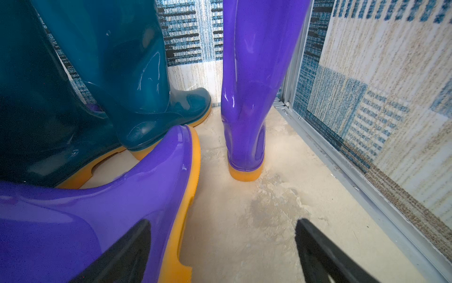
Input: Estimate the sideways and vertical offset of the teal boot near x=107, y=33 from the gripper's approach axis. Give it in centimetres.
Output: left 14.7 centimetres / up 11.0 centimetres
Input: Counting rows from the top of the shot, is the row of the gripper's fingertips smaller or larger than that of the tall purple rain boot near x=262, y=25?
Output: larger
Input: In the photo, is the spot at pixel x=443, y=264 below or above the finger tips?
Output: below
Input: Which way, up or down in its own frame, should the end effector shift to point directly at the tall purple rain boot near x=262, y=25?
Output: up
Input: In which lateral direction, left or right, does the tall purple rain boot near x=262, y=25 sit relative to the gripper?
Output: right
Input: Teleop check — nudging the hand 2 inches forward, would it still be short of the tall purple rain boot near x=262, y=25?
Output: yes
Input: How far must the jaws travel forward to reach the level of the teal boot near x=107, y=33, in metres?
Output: 0.169 metres
